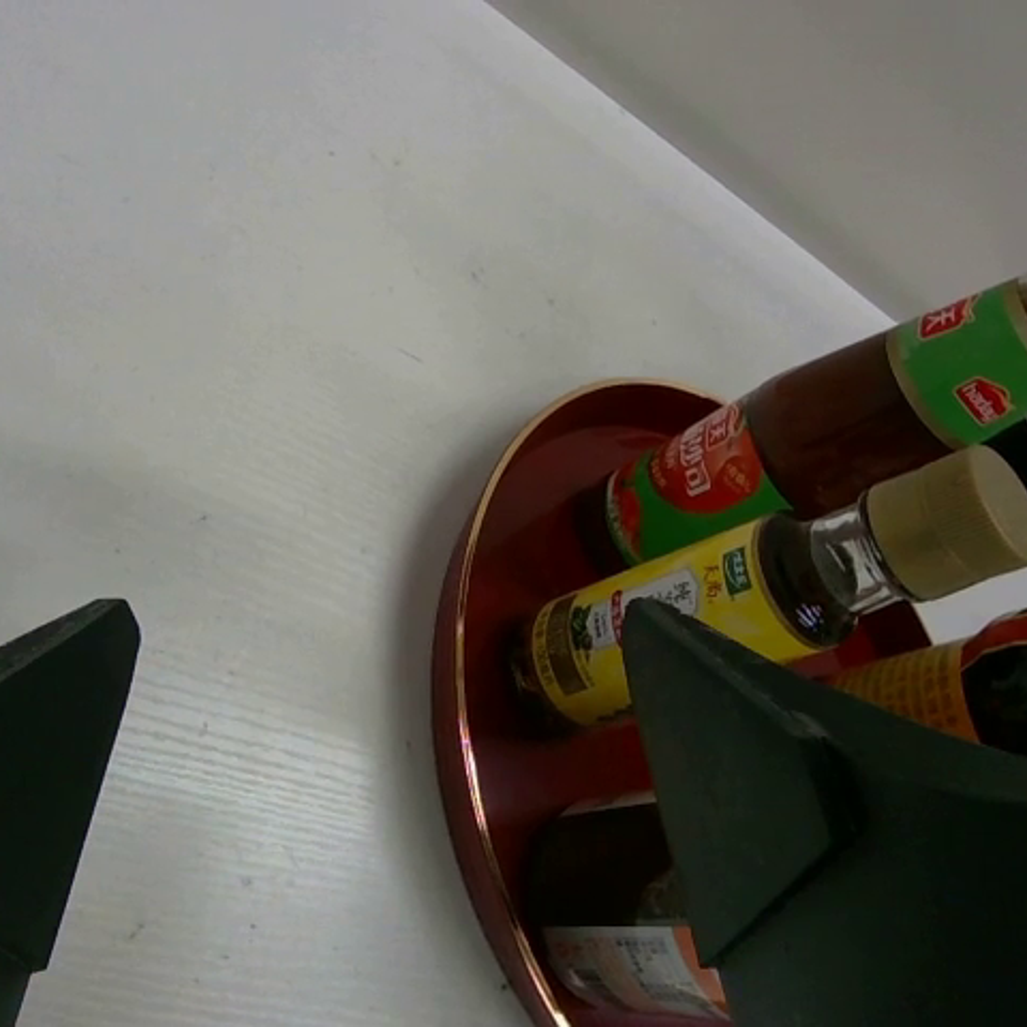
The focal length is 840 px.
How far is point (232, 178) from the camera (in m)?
0.306
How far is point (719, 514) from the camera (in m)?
0.279
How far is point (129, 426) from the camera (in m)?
0.246
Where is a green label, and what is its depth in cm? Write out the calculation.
Pixel: (976, 369)
Opposite edges: (942, 308), (1008, 424)
Size in pixels = √((1008 - 942)² + (424 - 308)²) = 133 px
Real size ≈ 3.6 cm
Depth = focal length × real size / size in pixels = 840 × 3.6 / 133 = 22.7 cm
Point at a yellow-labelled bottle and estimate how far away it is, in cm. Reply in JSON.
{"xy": [786, 587], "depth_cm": 20.5}
